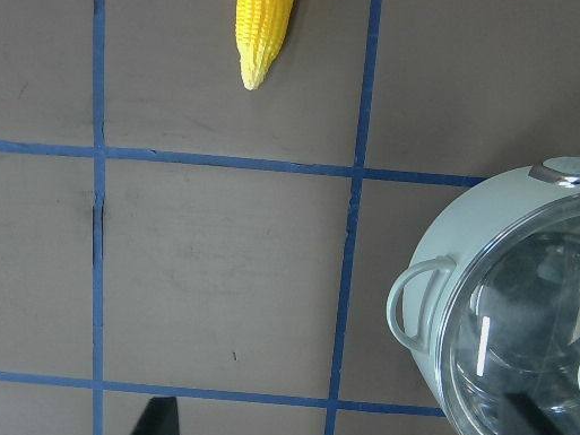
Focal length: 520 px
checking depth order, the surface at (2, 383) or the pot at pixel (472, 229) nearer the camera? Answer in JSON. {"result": "pot at pixel (472, 229)"}
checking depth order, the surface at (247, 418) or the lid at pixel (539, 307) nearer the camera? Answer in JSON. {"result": "lid at pixel (539, 307)"}
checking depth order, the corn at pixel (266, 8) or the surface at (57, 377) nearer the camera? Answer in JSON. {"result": "corn at pixel (266, 8)"}
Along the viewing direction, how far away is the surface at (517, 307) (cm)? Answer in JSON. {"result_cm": 44.1}
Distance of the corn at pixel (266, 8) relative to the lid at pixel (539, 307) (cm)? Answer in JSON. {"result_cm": 33.9}
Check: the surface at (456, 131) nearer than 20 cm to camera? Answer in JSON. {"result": false}
